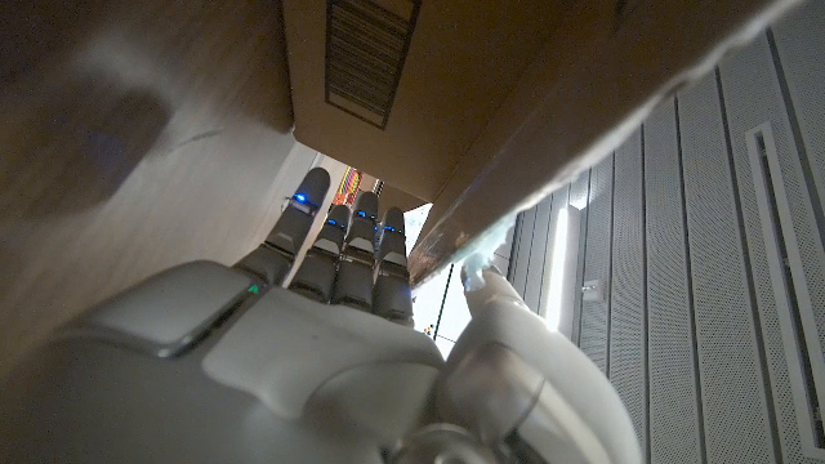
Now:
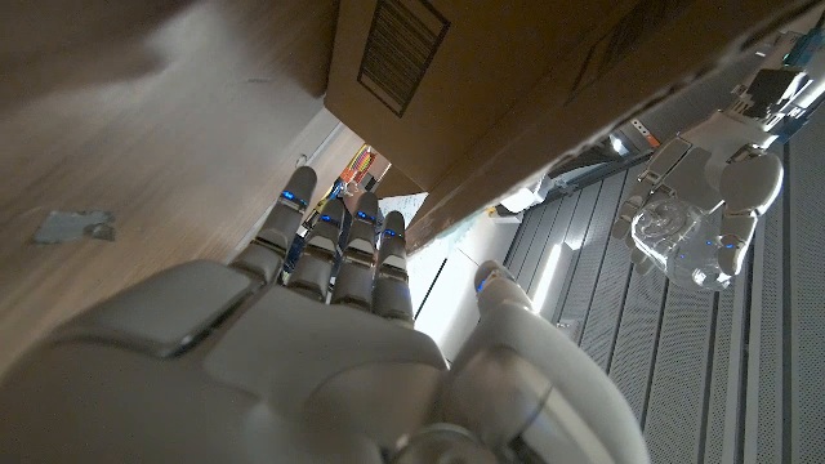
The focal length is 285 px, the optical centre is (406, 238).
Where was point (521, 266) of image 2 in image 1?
[532, 235]
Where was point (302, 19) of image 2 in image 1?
[243, 47]
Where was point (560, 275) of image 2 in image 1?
[572, 238]
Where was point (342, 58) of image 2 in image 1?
[303, 81]
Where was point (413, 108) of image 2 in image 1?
[396, 115]
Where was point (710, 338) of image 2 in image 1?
[745, 261]
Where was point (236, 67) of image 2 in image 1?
[172, 126]
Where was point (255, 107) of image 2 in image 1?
[214, 165]
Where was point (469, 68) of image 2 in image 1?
[455, 49]
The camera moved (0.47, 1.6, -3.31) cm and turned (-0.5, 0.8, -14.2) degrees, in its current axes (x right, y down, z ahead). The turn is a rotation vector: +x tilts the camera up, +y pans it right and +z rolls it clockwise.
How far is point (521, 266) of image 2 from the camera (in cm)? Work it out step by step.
In image 1: (532, 235)
Lens distortion: small
Without the rotation = (532, 235) rotated by (0.5, -0.8, 14.2) degrees = (524, 263)
Shift in x = 524 - 521 = 3 px, too small to triangulate
Estimated depth ≈ 266.7 cm
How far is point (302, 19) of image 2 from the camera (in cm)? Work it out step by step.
In image 1: (243, 47)
Lens distortion: small, but non-square pixels can throw off triangulation
Estimated depth ≈ 17.2 cm
